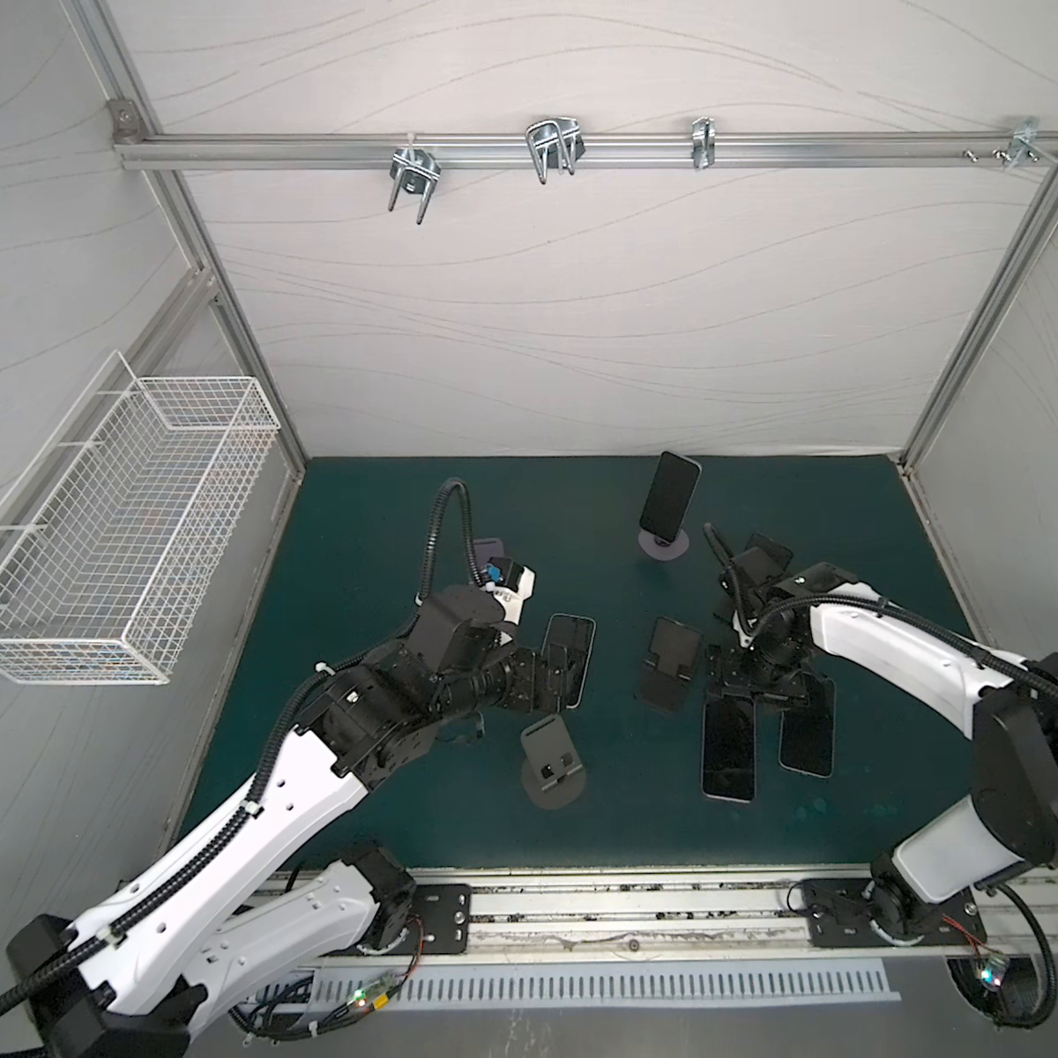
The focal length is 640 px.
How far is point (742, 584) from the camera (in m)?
0.726
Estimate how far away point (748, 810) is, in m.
0.836
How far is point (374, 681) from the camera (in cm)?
51.0
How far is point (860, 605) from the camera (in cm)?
59.0
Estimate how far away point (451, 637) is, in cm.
51.1
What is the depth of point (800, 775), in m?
0.865
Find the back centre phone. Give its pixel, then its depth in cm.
(673, 487), 100.2 cm
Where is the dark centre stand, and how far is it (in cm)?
(667, 670), 91.5 cm
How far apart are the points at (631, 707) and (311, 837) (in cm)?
53.3
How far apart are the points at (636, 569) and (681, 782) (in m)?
0.390
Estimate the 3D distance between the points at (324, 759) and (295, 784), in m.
0.023
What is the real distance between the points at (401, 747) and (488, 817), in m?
0.356
